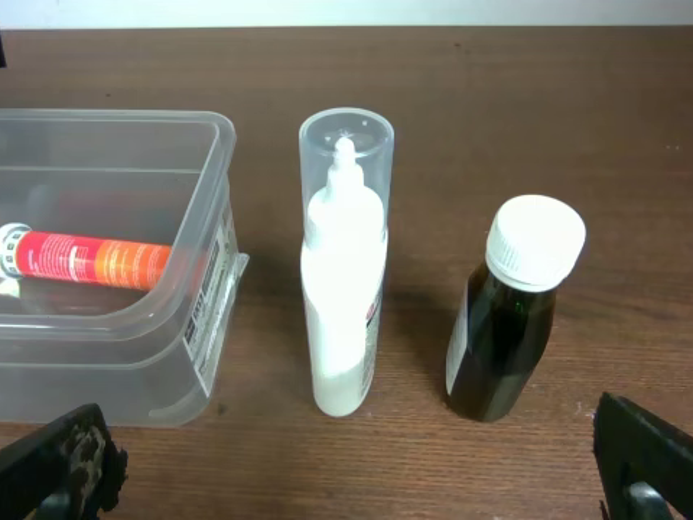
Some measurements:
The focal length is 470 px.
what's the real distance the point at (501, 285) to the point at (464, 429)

91 millimetres

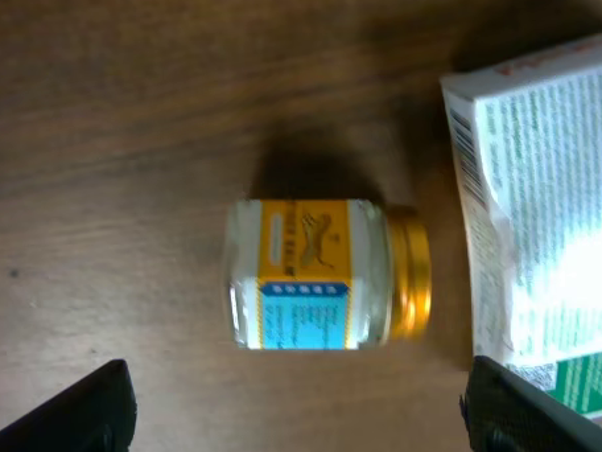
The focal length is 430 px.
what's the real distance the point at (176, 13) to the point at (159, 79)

18 millimetres

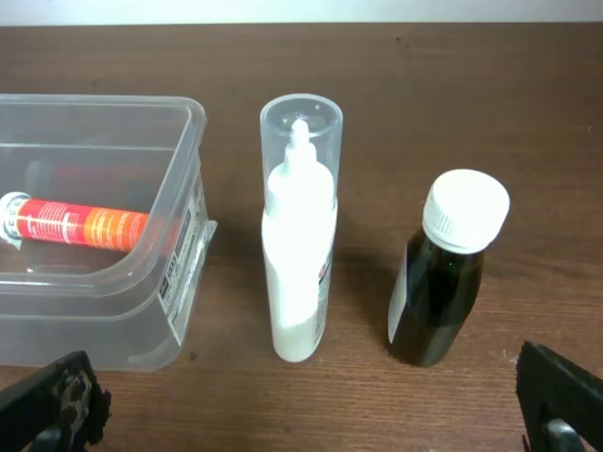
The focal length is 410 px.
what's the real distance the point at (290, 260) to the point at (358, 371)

97 millimetres

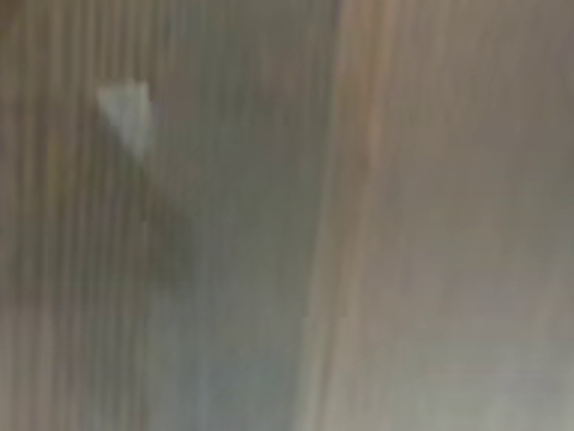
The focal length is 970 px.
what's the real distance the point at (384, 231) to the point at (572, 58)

35 millimetres

